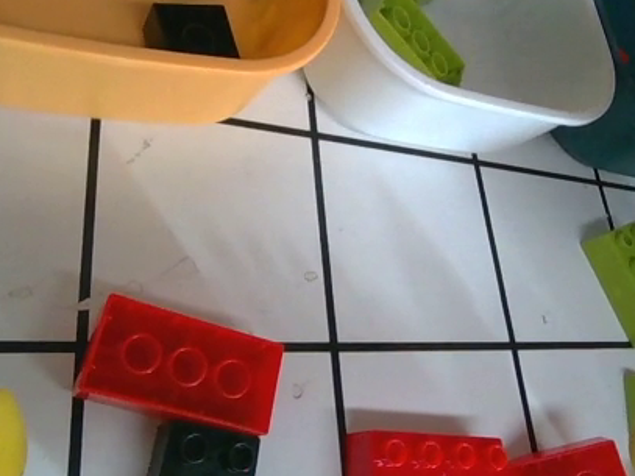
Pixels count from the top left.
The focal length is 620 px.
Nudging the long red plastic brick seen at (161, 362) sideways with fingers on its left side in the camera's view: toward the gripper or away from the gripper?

toward the gripper

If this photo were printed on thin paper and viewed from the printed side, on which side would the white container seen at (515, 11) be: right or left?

right

